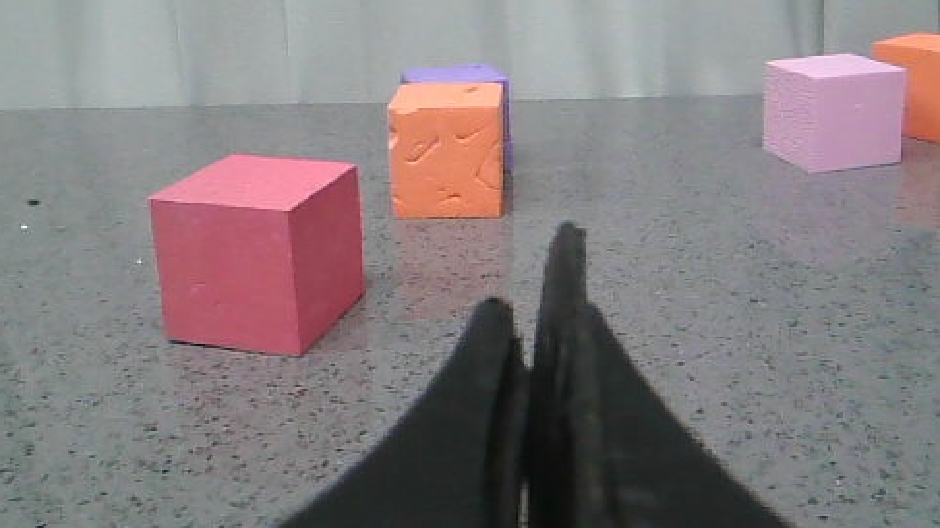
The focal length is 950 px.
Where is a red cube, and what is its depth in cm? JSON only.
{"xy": [260, 258], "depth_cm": 36.0}
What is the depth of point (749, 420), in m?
0.318
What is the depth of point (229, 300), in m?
0.369
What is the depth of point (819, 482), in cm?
28.5
